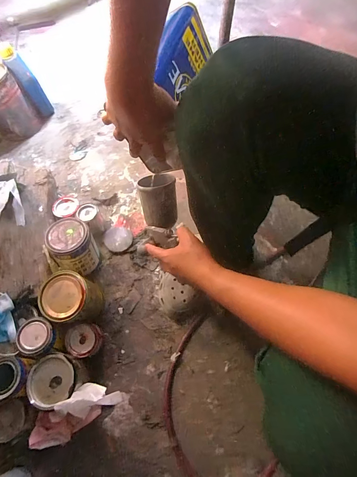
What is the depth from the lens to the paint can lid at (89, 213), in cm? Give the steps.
Edges: (76, 213), (98, 212)
Actual size across the line of sight ~ 6.0 cm
Size in pixels = sqrt((98 - 76)**2 + (213 - 212)**2) = 22 px
Focal length ~ 270 px
Depth = focal length * actual size / size in pixels = 270 * 6.0 / 22 = 73.6 cm
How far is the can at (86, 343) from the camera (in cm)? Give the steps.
Edges: (64, 341), (103, 341)
Actual size across the line of sight ~ 8.8 cm
Size in pixels = 103 - 64 = 39 px
Depth = focal length * actual size / size in pixels = 270 * 8.8 / 39 = 60.9 cm
